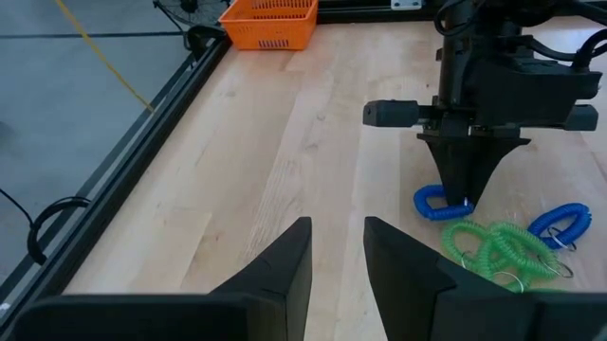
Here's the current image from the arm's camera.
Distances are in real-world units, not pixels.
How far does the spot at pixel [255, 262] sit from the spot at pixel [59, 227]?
~1758mm
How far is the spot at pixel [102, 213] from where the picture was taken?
~322mm
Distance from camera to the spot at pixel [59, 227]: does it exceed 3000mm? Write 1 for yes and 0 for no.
0
